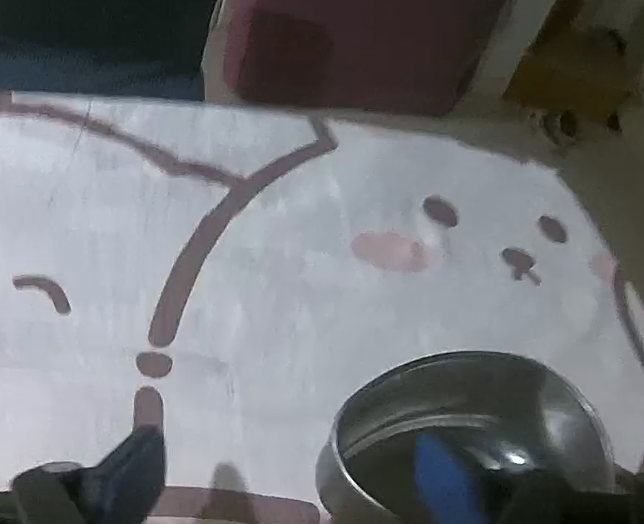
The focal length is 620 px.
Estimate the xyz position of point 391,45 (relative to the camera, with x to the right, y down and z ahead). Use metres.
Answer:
(0.208, -0.638, 1.753)

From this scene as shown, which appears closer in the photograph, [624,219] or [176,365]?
[176,365]

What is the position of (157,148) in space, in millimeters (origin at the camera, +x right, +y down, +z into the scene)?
(-87, -61, 319)

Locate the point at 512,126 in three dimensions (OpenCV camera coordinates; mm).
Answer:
(699, -499, 2168)

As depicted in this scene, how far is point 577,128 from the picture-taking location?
7.596 feet

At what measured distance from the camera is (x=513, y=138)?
210.7cm

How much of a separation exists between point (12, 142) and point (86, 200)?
0.192ft

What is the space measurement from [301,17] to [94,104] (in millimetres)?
1373

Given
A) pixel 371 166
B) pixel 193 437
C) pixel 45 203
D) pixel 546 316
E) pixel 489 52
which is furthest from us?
pixel 489 52

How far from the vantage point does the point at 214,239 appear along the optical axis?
29.0 centimetres

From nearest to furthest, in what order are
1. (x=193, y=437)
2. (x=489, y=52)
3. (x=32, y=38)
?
(x=193, y=437) → (x=32, y=38) → (x=489, y=52)

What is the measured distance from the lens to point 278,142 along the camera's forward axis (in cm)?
35.4

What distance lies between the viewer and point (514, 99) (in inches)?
90.97

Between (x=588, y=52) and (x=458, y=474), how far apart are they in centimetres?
274.8

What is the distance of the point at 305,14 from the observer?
62.10 inches

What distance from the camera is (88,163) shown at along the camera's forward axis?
296 millimetres

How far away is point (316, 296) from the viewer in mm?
286

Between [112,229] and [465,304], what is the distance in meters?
0.178

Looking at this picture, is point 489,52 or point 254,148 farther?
point 489,52

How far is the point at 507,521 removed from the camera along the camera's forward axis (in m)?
0.081

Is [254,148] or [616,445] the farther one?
[254,148]

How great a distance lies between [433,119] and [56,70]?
1396mm

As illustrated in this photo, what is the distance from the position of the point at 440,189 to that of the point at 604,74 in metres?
2.418
